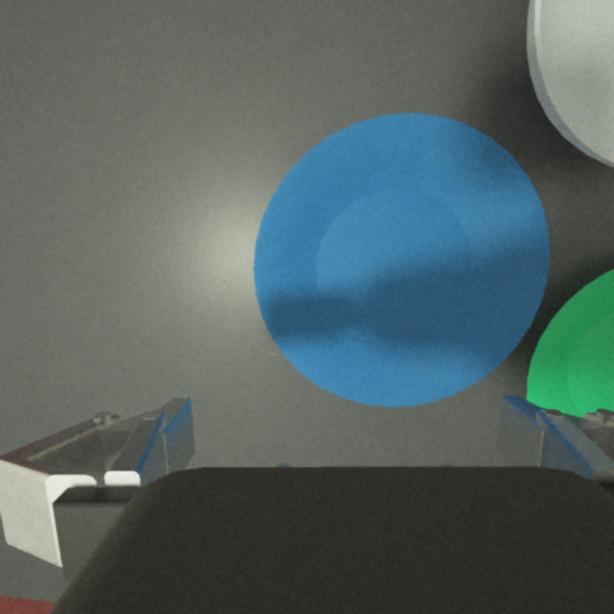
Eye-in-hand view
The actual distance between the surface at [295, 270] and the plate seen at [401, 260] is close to 8.2 cm.
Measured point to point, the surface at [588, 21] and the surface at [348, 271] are 22.7 cm apart.
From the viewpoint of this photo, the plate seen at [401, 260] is 27.3 cm away.
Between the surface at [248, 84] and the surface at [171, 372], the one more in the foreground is the surface at [248, 84].
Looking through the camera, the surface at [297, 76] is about 25.0 cm away.
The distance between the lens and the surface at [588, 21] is 23.4 cm.
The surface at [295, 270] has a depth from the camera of 27.0 cm.
